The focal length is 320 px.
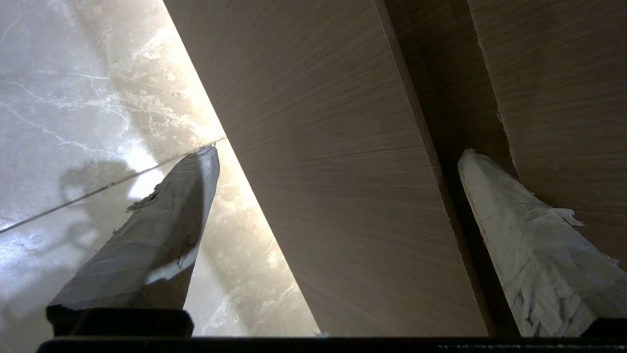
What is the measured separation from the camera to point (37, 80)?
42.3 cm

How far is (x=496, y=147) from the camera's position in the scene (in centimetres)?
10.2

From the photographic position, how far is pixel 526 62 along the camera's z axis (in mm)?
84

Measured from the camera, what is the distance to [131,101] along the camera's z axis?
47.5cm

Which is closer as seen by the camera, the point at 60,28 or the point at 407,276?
the point at 407,276

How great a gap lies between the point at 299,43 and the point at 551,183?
112 mm

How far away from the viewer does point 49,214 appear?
0.427 m

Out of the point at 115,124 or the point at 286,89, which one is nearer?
the point at 286,89

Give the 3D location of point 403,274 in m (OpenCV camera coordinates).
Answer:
(0.046, 0.050, 0.159)

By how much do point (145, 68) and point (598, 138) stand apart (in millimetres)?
545

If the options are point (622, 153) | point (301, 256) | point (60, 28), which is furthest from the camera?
point (60, 28)

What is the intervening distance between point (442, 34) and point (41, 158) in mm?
519

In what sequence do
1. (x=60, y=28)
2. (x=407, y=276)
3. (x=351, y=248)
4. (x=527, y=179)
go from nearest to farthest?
(x=527, y=179), (x=407, y=276), (x=351, y=248), (x=60, y=28)

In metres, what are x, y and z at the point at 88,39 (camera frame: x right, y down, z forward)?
(-0.322, -0.195, 0.450)

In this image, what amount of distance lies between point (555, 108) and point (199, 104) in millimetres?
515

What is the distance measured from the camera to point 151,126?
48.7 cm

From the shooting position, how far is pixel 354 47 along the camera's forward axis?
0.116m

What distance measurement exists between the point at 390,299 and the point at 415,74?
5.02 inches

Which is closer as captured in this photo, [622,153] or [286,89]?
[622,153]

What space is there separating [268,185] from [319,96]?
14.4cm

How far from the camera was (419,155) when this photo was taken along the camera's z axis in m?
0.117

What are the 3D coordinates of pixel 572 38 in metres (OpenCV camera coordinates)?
(0.062, -0.032, 0.074)

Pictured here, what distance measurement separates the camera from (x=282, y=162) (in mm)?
225
